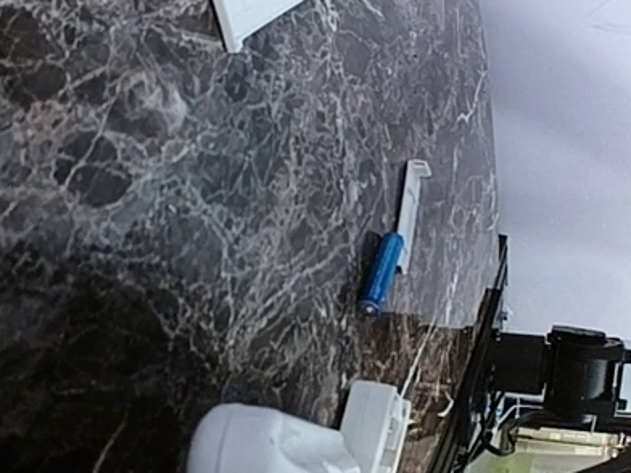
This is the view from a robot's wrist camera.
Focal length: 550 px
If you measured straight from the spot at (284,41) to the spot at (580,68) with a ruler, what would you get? 55.2 centimeters
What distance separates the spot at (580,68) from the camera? 59.1 centimeters
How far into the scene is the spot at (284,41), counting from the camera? 16.9 centimeters
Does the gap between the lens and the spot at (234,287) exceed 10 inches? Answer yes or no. No
